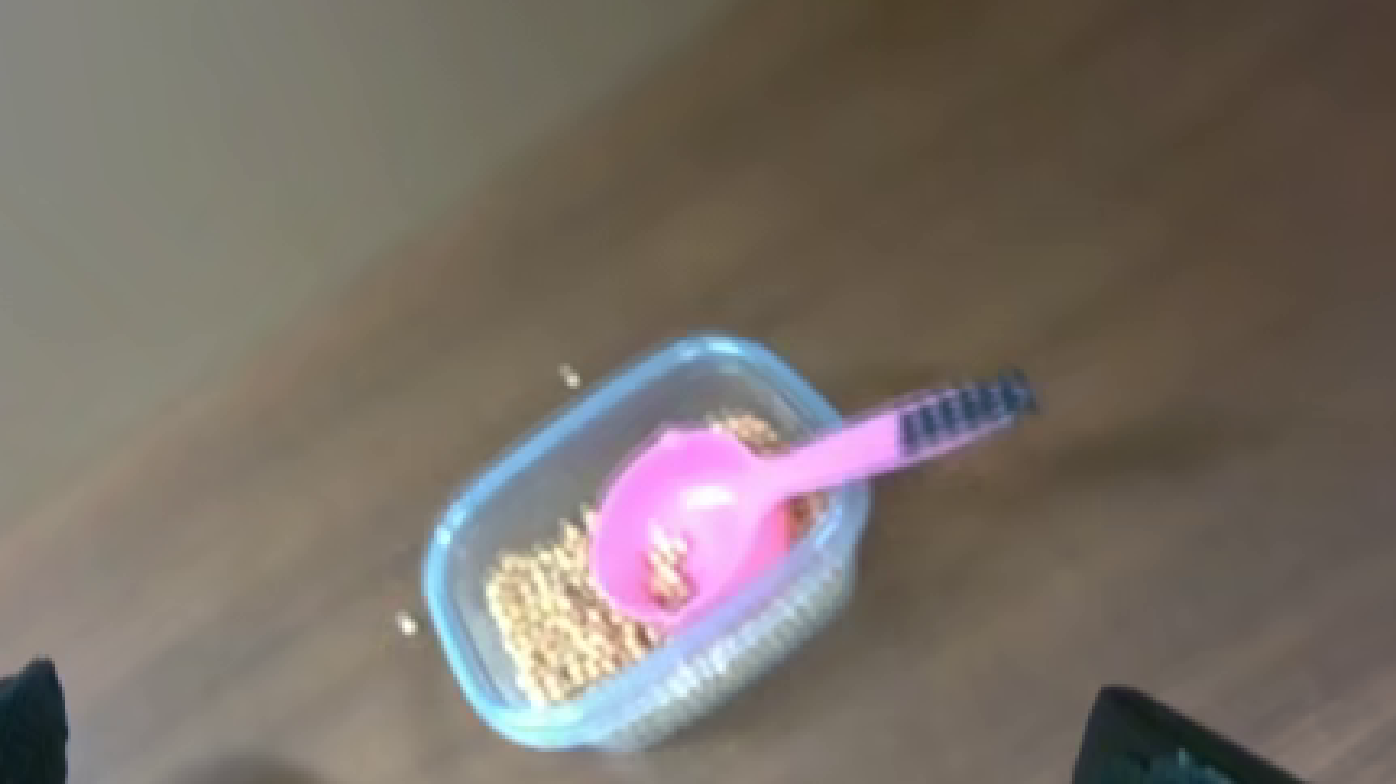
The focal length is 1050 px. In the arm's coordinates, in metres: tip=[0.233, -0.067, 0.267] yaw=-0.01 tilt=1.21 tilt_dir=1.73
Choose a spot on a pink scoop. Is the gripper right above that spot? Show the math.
Pink scoop: at (694, 497)
Where the gripper would land: below the picture
Offset right in the picture ~ -0.058 m
Offset up in the picture ~ 0.194 m
Picture right, in the arm's axes = (cos(yaw), sin(yaw)) = (cos(-0.01), sin(-0.01)) = (1.000, -0.010)
Picture up, in the arm's axes = (-sin(yaw), cos(yaw)) = (0.010, 1.000)
Move = offset right * picture right + offset up * picture up = -0.058 * (1.000, -0.010) + 0.194 * (0.010, 1.000) = (-0.056, 0.195) m
Target = tip + move = (0.233, -0.067) + (-0.056, 0.195) = (0.177, 0.128) m
Distance to move = sqrt((-0.056)**2 + 0.195**2) = 0.203 m
Lined up (within 0.02 m)? 0.203 >= 0.02, so no
